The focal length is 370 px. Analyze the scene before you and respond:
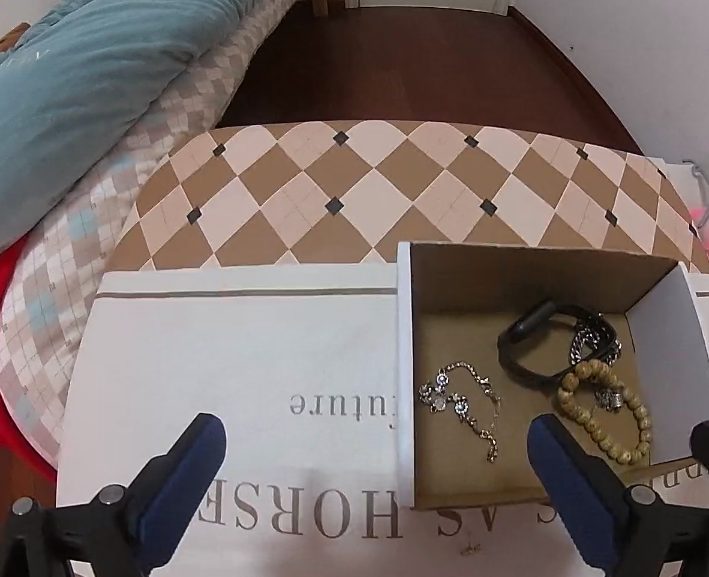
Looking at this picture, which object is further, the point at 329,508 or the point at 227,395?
the point at 227,395

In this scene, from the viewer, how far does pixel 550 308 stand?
0.612 feet

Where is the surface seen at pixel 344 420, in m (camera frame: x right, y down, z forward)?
(-0.006, 0.075, 0.201)

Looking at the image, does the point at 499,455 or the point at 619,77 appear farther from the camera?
the point at 619,77

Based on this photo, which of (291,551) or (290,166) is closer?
(291,551)

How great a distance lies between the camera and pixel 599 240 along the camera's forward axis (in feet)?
0.828

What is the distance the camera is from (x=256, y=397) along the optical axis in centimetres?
21.1

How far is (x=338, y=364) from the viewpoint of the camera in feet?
0.717

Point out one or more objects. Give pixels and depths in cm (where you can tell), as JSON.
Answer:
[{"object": "wooden bead bracelet", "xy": [606, 412]}, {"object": "teal duvet", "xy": [42, 99]}, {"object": "black band", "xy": [528, 346]}, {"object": "diamond-patterned table", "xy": [372, 184], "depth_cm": 29.0}, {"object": "white printed sheet", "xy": [252, 358], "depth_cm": 22.4}, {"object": "thin silver chain bracelet", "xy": [462, 400]}]

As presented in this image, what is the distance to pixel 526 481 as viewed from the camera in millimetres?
173

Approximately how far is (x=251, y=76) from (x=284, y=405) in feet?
4.741

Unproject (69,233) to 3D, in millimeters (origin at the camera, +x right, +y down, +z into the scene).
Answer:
(-263, -54, 262)

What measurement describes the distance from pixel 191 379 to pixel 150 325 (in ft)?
0.192

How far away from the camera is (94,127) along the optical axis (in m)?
0.275

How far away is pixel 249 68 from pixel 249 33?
2.963ft

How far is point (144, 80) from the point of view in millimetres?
312

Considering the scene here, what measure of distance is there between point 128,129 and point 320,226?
279mm

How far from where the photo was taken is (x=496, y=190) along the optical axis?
28.2 centimetres
